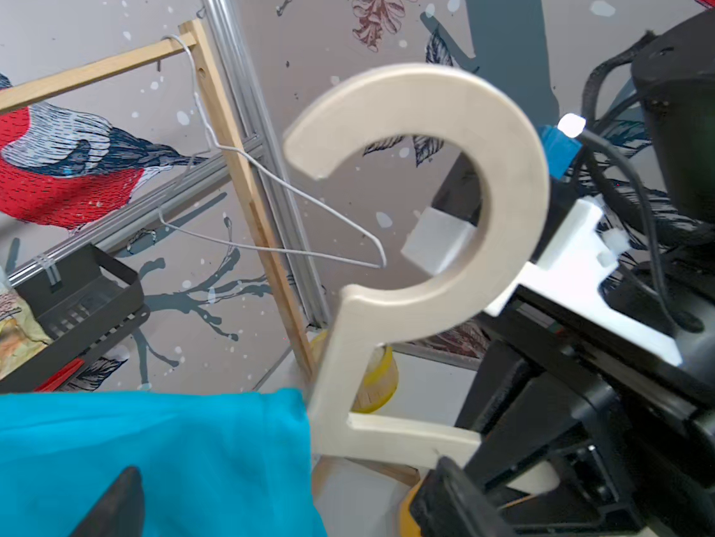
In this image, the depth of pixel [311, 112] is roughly 0.10 m.
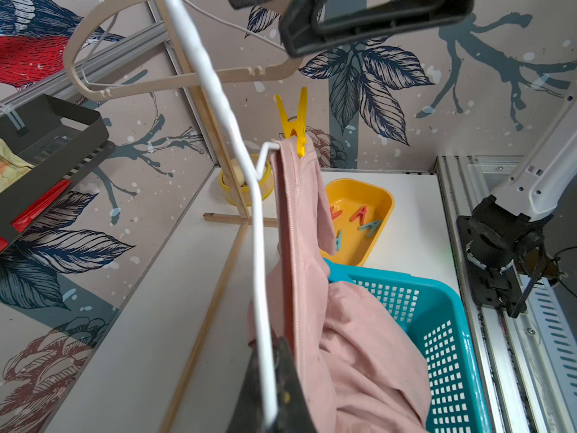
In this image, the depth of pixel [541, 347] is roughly 0.43 m.
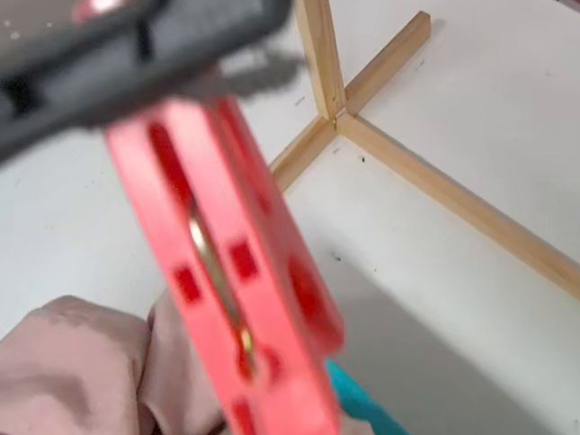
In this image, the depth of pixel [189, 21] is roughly 0.06 m.
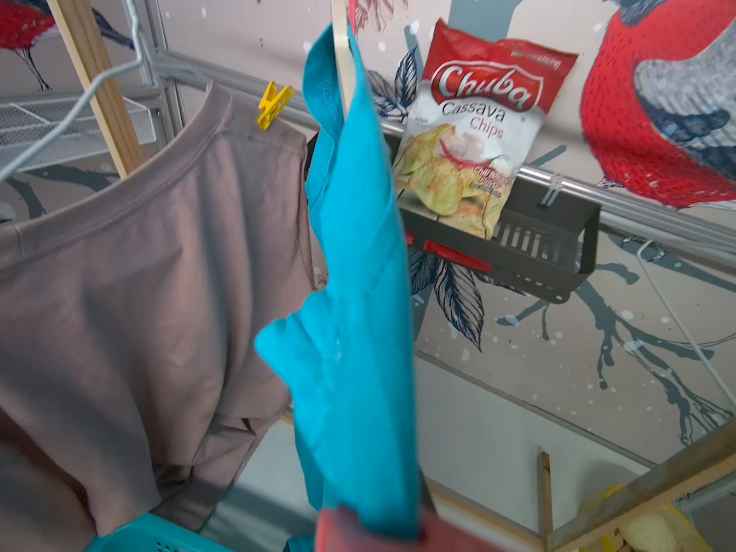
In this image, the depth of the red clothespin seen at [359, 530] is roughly 0.06 m.
